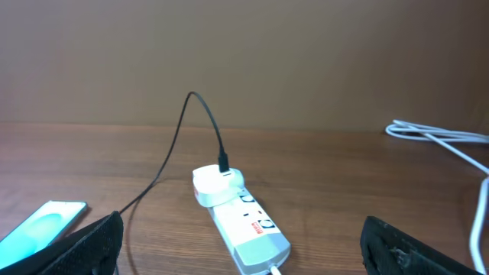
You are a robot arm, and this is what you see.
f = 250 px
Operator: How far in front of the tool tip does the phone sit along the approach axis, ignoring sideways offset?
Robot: 17.7cm.
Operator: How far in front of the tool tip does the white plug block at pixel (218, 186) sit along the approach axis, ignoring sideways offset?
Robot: 20.6cm.
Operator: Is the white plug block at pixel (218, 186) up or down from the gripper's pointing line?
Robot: Down.
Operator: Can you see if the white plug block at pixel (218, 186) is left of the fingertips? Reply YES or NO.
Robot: YES.
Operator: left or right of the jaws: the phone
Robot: Left.
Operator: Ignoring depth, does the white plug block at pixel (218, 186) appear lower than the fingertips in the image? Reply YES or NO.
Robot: NO.
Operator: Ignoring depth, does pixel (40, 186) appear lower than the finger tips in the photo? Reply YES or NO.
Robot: NO.
